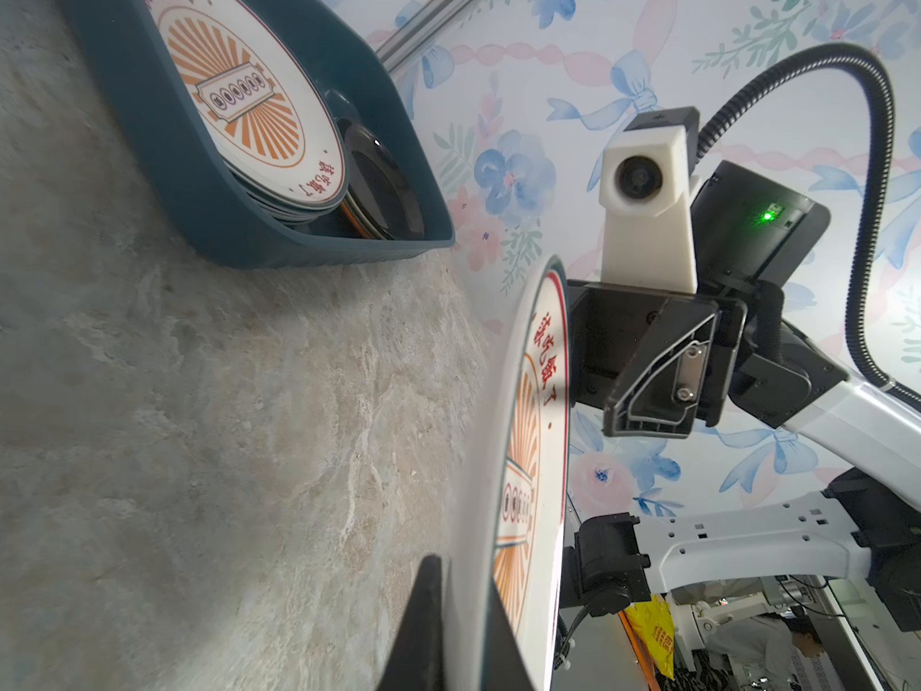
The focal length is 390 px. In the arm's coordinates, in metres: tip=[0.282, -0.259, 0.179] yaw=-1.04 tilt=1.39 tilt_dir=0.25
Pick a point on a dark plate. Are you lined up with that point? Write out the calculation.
Dark plate: at (377, 180)
Where the gripper would land if lowered straight down: (127, 647)
Offset right in the image ≈ 0.021 m
Offset up in the image ≈ 0.427 m
Image right, in the arm's axes = (cos(yaw), sin(yaw)) = (cos(-1.04), sin(-1.04)) = (0.506, -0.862)
Image up, in the arm's axes = (-sin(yaw), cos(yaw)) = (0.862, 0.506)
Move = offset right × image right + offset up × image up = 0.021 × (0.506, -0.862) + 0.427 × (0.862, 0.506) = (0.379, 0.198) m
Target = tip + move = (0.282, -0.259) + (0.379, 0.198) = (0.661, -0.061) m
Distance to move = √(0.379² + 0.198²) = 0.428 m
Lined up (within 0.02 m)? 0.428 ≥ 0.02, so no
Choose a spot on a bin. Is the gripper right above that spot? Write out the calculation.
Bin: at (197, 197)
Where the gripper would land if lowered straight down: (127, 647)
Offset right in the image ≈ -0.087 m (measured in the arm's xy plane; from this camera angle, the point appears right of the landing spot)
Offset up in the image ≈ 0.178 m
Image right, in the arm's axes = (cos(yaw), sin(yaw)) = (cos(-1.04), sin(-1.04)) = (0.506, -0.862)
Image up, in the arm's axes = (-sin(yaw), cos(yaw)) = (0.862, 0.506)
Move = offset right × image right + offset up × image up = -0.087 × (0.506, -0.862) + 0.178 × (0.862, 0.506) = (0.109, 0.165) m
Target = tip + move = (0.282, -0.259) + (0.109, 0.165) = (0.391, -0.094) m
Distance to move = √(0.109² + 0.165²) = 0.198 m
Lined up (within 0.02 m)? 0.198 ≥ 0.02, so no
